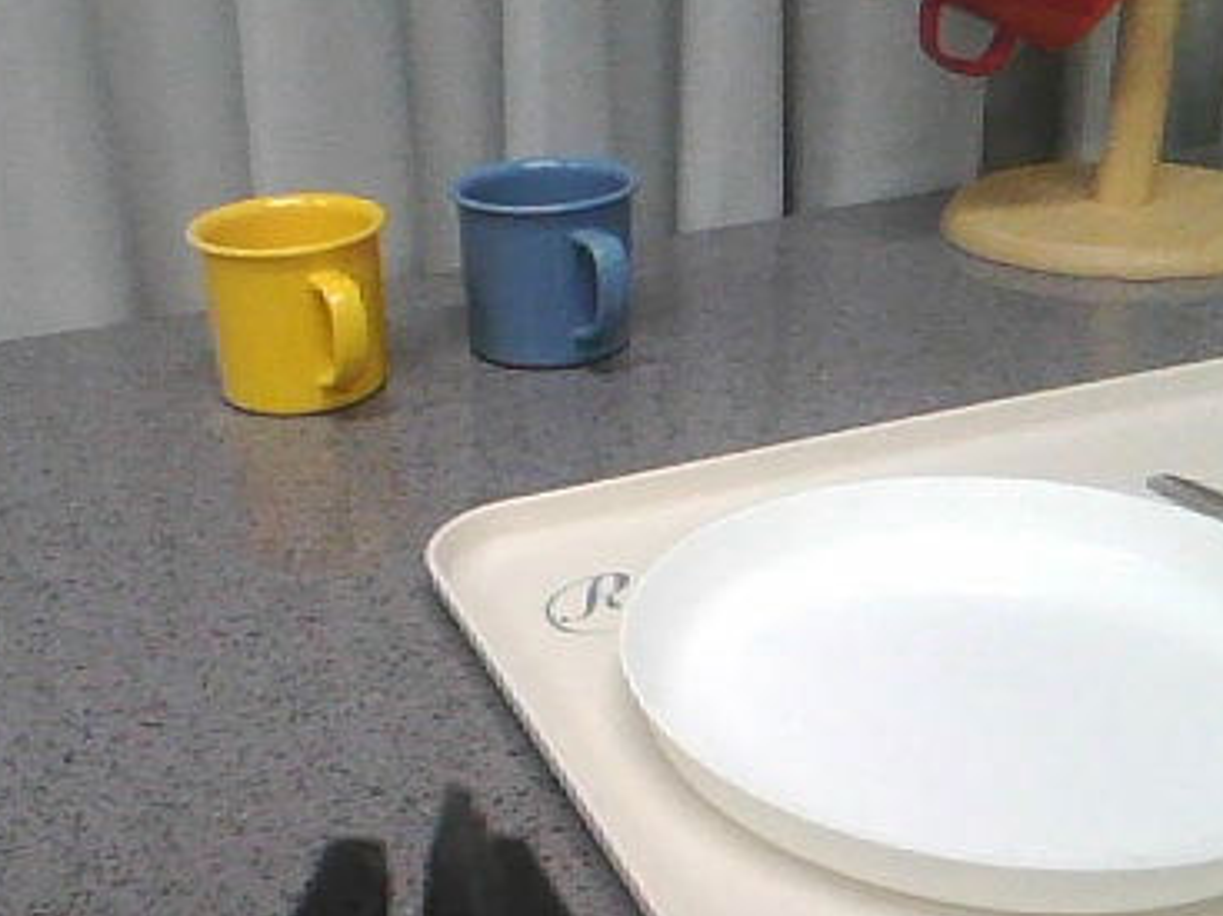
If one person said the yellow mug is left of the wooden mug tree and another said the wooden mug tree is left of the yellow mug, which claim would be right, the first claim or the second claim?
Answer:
the first claim
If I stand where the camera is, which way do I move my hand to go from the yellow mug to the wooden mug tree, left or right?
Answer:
right
